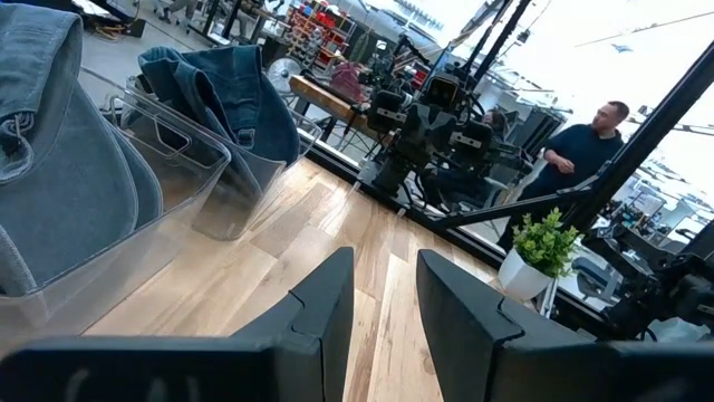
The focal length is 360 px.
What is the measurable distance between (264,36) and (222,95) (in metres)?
3.674

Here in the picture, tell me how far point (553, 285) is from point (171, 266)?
0.743 metres

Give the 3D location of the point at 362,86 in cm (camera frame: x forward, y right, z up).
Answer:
(177.1, 1.3, 57.5)

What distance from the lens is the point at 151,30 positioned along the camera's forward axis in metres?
3.565

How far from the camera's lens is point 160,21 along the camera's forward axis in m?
3.583

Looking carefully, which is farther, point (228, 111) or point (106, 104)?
point (228, 111)

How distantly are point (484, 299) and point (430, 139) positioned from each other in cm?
52.1

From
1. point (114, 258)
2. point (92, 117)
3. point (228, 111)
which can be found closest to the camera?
point (114, 258)

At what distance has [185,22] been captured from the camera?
3.627 meters

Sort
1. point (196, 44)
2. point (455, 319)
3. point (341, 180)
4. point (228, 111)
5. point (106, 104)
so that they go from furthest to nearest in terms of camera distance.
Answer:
point (196, 44) → point (341, 180) → point (228, 111) → point (106, 104) → point (455, 319)

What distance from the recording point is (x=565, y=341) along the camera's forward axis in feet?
0.190

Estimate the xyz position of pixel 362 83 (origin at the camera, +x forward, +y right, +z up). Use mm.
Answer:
(1768, 13, 591)

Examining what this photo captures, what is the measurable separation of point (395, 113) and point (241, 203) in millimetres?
327

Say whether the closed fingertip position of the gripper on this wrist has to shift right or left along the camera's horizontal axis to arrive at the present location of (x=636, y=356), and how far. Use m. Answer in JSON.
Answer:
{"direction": "right", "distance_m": 0.017}

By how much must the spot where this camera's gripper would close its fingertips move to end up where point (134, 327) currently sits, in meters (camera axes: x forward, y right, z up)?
(0.144, -0.170, -0.069)

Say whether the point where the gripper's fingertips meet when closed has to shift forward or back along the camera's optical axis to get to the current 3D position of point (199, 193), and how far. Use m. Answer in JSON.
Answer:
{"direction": "forward", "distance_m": 0.177}

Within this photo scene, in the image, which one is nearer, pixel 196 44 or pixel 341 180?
pixel 341 180

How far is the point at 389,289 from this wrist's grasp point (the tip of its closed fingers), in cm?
36.8

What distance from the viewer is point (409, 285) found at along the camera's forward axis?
50.3 cm

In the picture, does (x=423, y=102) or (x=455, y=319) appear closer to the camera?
(x=455, y=319)

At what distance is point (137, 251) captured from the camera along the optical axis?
245 millimetres

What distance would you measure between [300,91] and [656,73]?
3.728 m

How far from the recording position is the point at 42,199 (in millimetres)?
230

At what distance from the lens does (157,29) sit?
3.587 metres

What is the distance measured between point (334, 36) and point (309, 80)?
2.415 metres

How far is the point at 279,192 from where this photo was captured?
1.779 ft

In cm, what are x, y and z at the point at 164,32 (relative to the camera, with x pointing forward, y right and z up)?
(361.2, -196.7, 172.5)
